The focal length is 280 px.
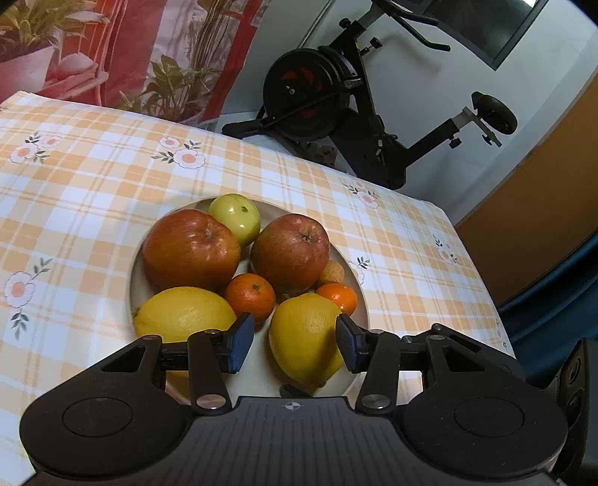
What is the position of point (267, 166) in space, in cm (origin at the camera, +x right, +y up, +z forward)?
(-3.4, 11.6, 35.7)

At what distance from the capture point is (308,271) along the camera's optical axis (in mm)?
211

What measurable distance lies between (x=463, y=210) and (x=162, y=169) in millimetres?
1346

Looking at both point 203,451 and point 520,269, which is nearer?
point 203,451

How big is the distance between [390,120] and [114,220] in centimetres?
137.0

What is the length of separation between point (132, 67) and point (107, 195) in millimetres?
481

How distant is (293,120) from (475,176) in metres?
0.940

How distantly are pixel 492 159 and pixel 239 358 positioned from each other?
4.646 feet

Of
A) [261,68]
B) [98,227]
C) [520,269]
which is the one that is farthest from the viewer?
[261,68]

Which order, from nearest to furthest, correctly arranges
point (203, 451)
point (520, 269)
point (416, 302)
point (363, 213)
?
point (203, 451) → point (416, 302) → point (363, 213) → point (520, 269)

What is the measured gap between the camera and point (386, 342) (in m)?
0.096

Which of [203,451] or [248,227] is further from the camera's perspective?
[248,227]

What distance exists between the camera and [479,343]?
15.8 centimetres

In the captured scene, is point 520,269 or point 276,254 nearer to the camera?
point 276,254

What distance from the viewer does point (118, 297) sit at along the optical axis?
0.176 metres

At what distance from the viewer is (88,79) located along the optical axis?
0.370 meters

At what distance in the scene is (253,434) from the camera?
5.0 cm

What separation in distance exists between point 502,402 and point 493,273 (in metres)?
0.899

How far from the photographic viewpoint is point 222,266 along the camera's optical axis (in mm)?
176

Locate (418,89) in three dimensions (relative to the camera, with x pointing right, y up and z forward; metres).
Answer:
(0.606, 0.790, 1.082)

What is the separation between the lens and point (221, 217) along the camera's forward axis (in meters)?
0.211

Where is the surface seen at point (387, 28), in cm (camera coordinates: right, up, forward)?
(47.6, 112.9, 100.1)

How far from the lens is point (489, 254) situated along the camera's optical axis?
718 millimetres
